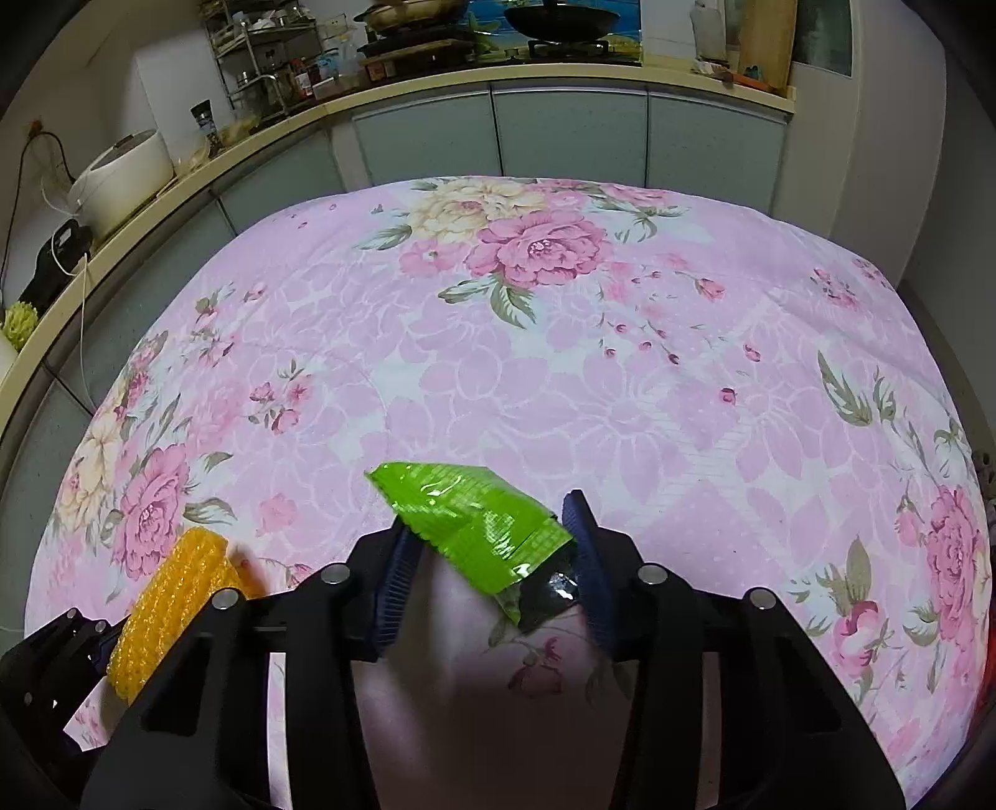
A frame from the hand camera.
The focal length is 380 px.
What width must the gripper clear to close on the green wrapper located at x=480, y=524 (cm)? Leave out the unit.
2.7
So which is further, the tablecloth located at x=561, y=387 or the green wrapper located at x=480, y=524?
tablecloth
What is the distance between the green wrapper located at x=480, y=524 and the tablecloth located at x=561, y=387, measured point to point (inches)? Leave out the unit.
2.9
